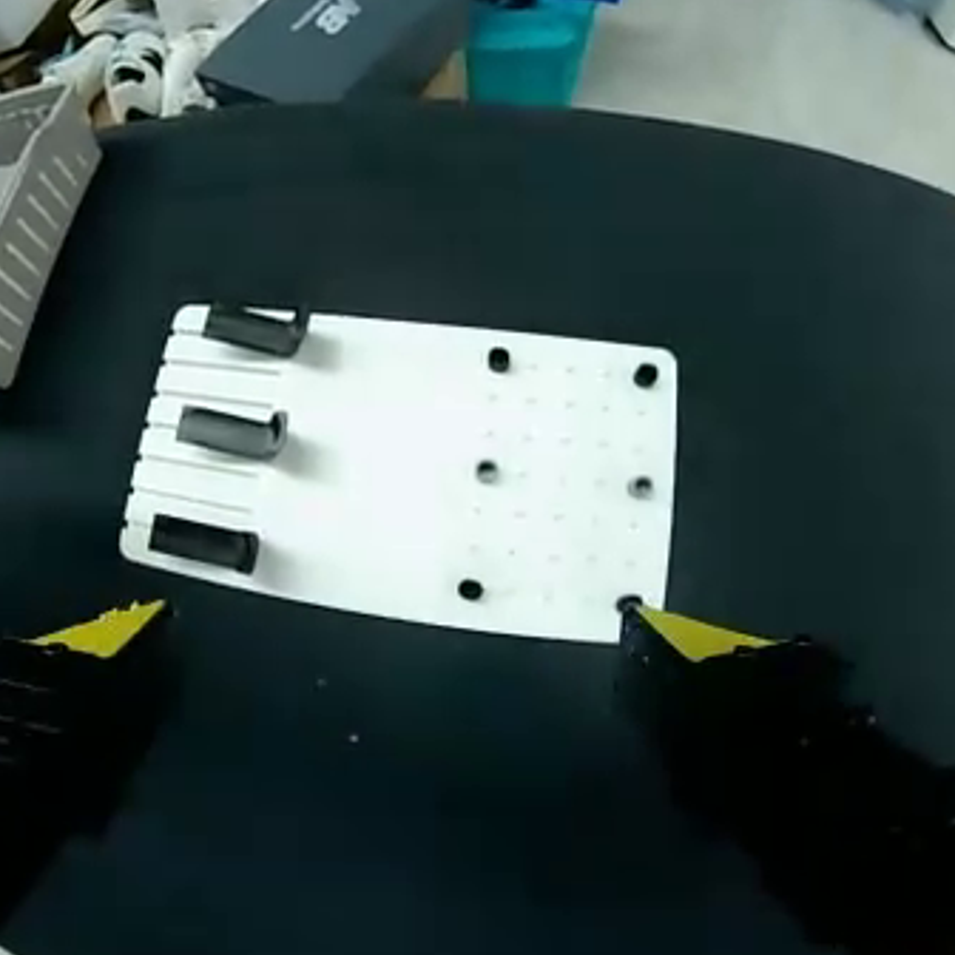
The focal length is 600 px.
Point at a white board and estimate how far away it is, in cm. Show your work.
Pixel: (373, 515)
Opposite edges: (387, 616), (419, 324)
Span in pixels = sqrt((419 - 387)**2 + (616 - 324)**2) = 294 px
True span ~ 15.8 cm
Distance from the camera = focal length * true span / span in pixels = 600 * 15.8 / 294 = 32.2 cm
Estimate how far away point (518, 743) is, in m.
0.26
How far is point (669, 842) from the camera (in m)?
0.23
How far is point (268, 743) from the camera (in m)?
0.28
